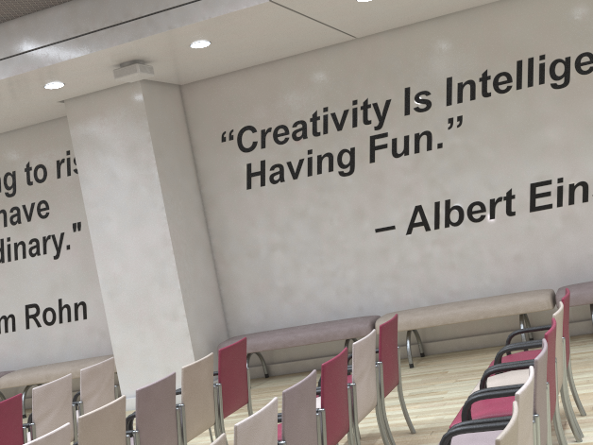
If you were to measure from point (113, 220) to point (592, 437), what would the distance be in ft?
19.2

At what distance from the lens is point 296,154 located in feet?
30.9

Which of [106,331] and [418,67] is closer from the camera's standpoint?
[418,67]

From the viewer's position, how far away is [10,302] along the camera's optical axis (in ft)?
36.2

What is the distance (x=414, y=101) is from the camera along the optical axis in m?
8.87

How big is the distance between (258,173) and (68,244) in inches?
108

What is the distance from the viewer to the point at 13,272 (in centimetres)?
1099

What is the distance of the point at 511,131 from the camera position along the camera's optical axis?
8.51 m

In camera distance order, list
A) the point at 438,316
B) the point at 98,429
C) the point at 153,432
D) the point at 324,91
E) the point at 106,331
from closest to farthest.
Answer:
the point at 98,429
the point at 153,432
the point at 438,316
the point at 324,91
the point at 106,331

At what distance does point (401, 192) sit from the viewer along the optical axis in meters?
8.99

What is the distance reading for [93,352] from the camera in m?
10.6

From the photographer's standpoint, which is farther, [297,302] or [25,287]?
[25,287]

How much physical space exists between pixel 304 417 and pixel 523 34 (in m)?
5.47

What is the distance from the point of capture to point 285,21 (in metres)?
7.63

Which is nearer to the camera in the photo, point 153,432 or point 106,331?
point 153,432

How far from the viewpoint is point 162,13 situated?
721 cm

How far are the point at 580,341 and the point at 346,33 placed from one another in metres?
3.91

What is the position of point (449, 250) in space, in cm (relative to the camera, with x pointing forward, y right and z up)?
(885, 164, -30)

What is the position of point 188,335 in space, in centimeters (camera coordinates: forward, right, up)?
(913, -116, -122)

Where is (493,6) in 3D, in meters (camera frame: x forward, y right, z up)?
(8.48, 2.03, 2.23)

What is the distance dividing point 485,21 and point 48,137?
556 cm

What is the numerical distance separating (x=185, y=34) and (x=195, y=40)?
0.95 feet

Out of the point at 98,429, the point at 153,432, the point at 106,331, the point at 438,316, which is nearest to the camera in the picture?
the point at 98,429
